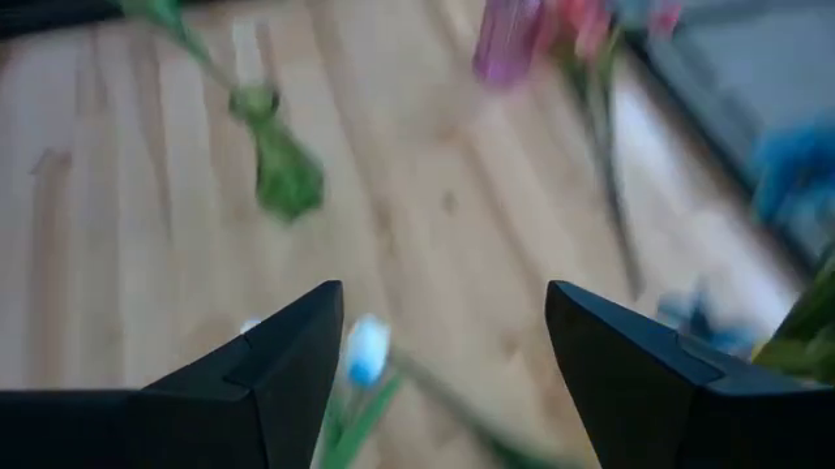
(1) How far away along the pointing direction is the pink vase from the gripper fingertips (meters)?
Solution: 0.381 metres
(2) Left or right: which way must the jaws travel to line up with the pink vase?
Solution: right
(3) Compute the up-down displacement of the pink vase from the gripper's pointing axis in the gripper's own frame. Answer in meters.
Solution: up by 0.092 metres
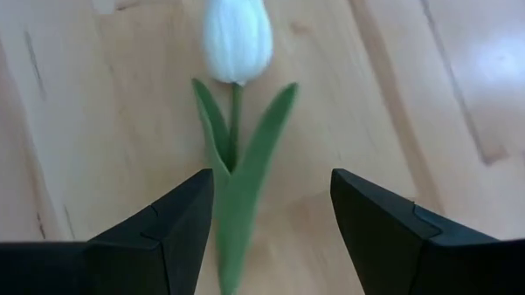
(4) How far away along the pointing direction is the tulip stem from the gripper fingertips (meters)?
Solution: 0.044 metres
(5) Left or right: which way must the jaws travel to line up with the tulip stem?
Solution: left
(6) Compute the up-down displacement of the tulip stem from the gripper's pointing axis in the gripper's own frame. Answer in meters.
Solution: up by 0.013 metres
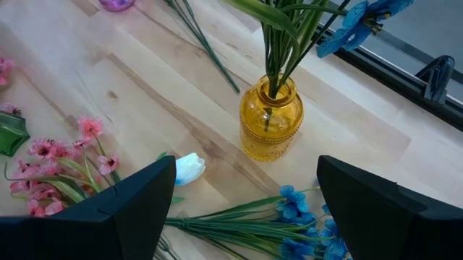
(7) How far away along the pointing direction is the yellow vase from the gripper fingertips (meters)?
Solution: 0.118 metres
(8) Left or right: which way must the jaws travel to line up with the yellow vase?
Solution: right
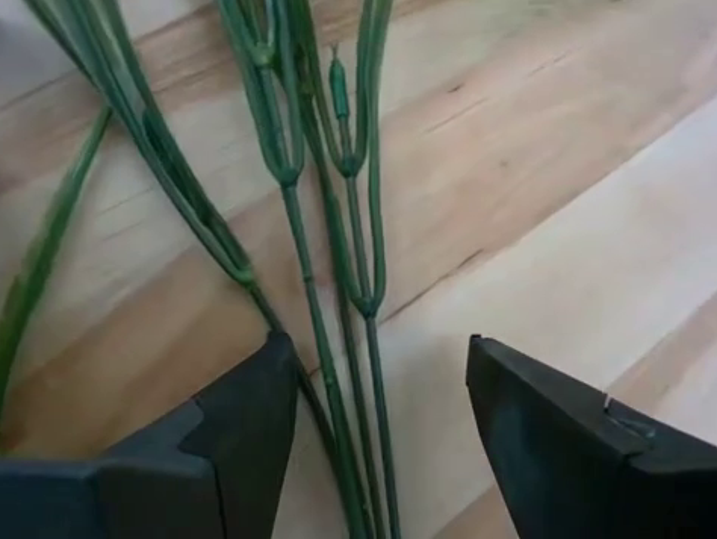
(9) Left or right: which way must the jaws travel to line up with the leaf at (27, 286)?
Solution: left
